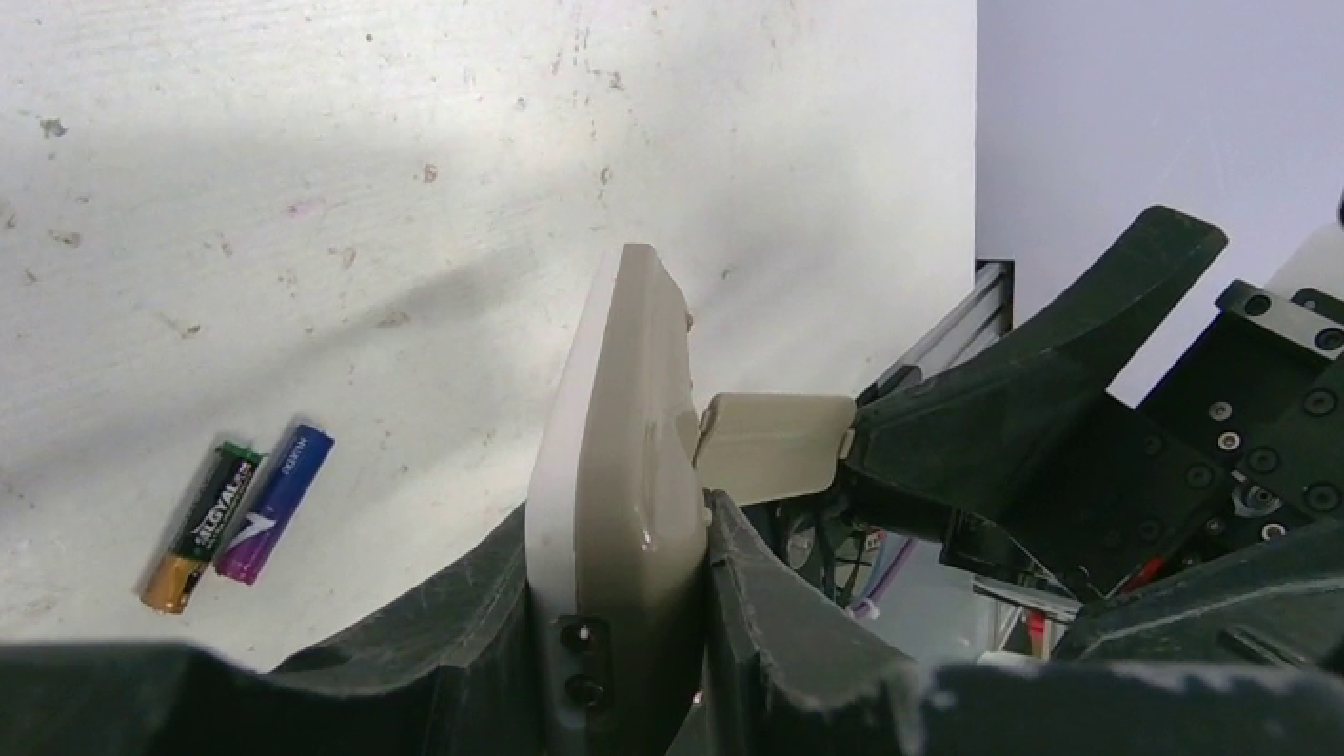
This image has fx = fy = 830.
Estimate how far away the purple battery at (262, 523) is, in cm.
20.3
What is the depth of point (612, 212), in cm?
30.9
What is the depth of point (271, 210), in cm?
20.8
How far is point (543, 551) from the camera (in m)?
0.100
